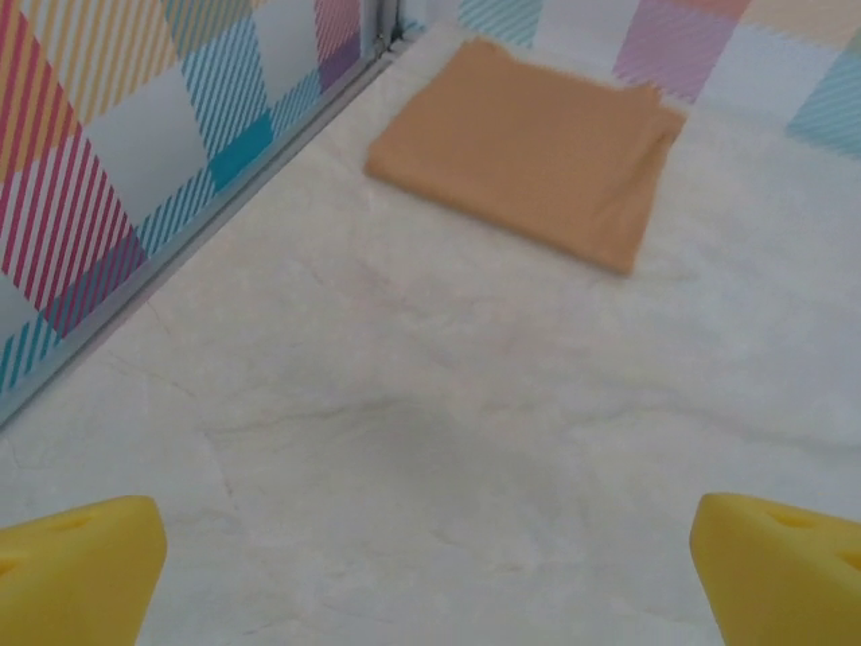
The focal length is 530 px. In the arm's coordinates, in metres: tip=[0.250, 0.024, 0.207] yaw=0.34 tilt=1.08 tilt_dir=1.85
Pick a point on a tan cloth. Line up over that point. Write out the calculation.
Tan cloth: at (552, 155)
Where the gripper would land: (378, 636)
Error right in the image: about 0.122 m
Error up in the image: about 0.333 m
Image right, in the arm's axes = (cos(yaw), sin(yaw)) = (cos(0.34), sin(0.34)) = (0.943, 0.333)
Image up, in the arm's axes = (-sin(yaw), cos(yaw)) = (-0.333, 0.943)
Move = error right * image right + error up * image up = 0.122 * (0.943, 0.333) + 0.333 * (-0.333, 0.943) = (0.004, 0.355) m
Goal = tip + move = (0.250, 0.024) + (0.004, 0.355) = (0.254, 0.379) m
Length of the move = sqrt(0.004^2 + 0.355^2) = 0.355 m
Lined up to begin with (within 0.02 m)? 0.355 >= 0.02, so no
